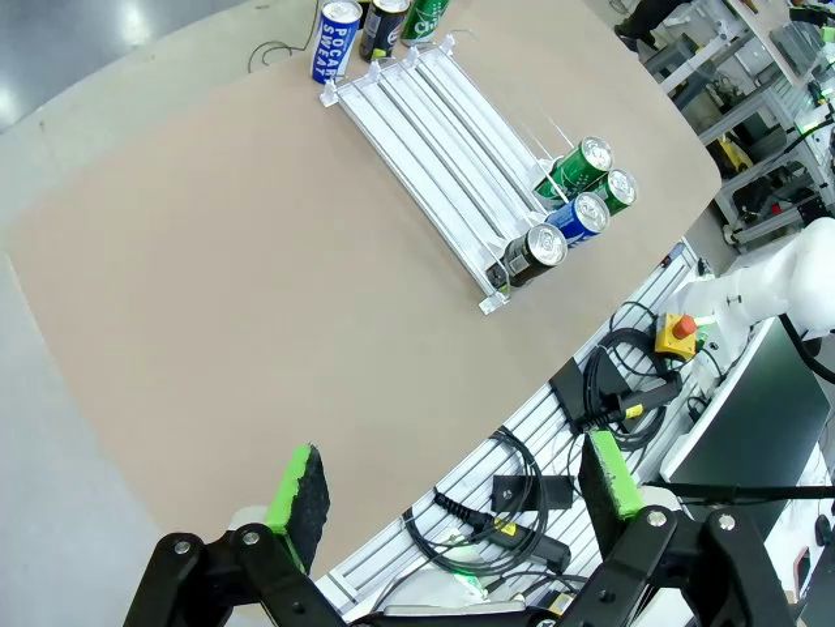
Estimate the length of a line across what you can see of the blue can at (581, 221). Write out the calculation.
True span ≈ 4.7 cm
Endpoints: (569, 202), (591, 236)
Span in the image = √((591 - 569)² + (236 - 202)²) = 40 px
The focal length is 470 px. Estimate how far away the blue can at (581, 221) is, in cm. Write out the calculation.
Depth = focal length × true span / span in the image = 470 × 4.7 / 40 = 55.2 cm
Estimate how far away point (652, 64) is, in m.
2.045
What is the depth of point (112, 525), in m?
1.070
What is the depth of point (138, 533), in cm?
109.6
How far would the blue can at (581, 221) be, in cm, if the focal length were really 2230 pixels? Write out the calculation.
Depth = focal length × true span / span in the image = 2230 × 4.7 / 40 = 262.0 cm
